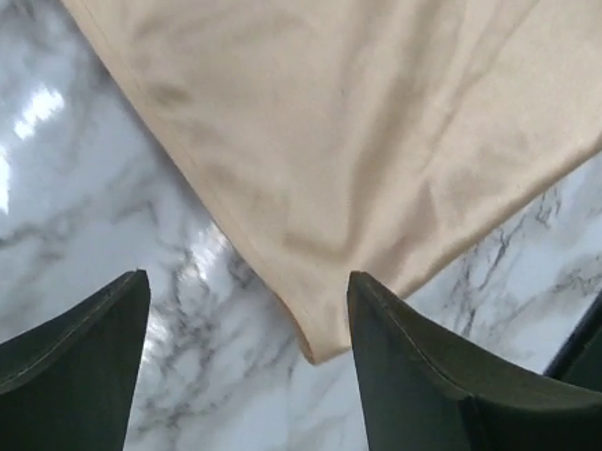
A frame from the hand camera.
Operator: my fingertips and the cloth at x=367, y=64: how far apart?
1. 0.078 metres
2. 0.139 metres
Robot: 2.
